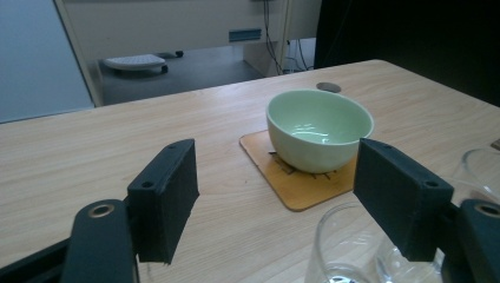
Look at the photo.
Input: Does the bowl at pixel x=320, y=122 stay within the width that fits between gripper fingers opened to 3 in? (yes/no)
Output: No.
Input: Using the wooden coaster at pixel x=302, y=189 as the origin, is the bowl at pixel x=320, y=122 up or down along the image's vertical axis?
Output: up
